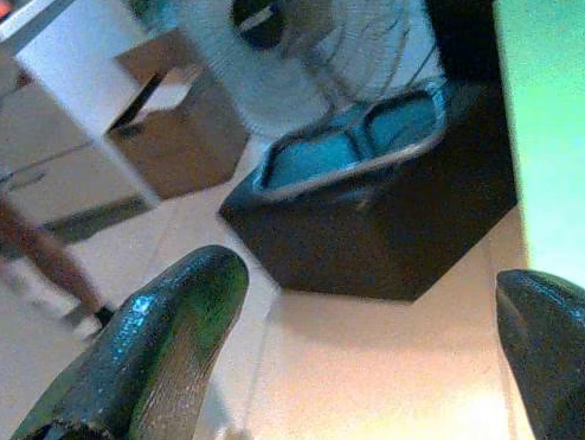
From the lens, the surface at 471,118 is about 83.5 centimetres away.
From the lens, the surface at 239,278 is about 10.4 centimetres away.
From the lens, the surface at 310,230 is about 92.0 centimetres away.
